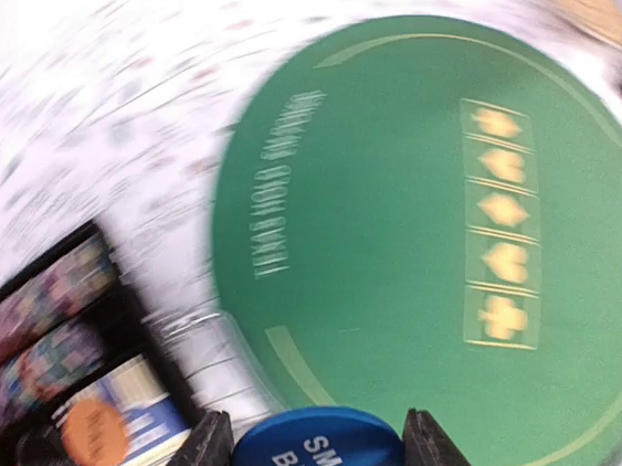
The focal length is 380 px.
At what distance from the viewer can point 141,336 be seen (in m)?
0.216

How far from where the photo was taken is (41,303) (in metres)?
0.211

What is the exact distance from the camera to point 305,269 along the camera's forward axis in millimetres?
267

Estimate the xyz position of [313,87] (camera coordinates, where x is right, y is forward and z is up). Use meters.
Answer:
(0.002, 0.322, 0.131)

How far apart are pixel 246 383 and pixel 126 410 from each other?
0.084m

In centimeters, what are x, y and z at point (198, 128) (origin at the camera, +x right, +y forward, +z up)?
(-9.7, 30.8, 9.0)

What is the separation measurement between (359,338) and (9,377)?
25.4 centimetres

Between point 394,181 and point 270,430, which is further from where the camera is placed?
point 394,181

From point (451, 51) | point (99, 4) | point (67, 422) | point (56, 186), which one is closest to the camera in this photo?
point (67, 422)

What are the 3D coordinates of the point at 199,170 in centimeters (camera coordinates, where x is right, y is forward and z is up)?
(-9.0, 29.3, 5.1)

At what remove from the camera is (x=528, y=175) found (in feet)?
0.982

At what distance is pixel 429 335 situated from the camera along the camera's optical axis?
0.252m

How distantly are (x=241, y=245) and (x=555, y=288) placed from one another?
0.256 metres

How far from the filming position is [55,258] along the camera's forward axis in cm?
23.2

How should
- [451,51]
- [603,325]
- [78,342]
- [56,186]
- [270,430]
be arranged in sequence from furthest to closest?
[451,51] > [56,186] > [603,325] > [78,342] > [270,430]

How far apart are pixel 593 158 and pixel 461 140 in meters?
0.162

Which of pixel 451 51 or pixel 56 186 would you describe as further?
pixel 451 51

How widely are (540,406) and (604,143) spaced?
0.950 feet

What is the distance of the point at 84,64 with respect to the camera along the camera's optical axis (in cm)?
33.8

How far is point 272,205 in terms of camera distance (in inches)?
11.13

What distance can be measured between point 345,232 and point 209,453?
0.218 meters

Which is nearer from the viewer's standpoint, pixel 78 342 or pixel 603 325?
pixel 78 342

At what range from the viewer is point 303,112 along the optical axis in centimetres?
31.2
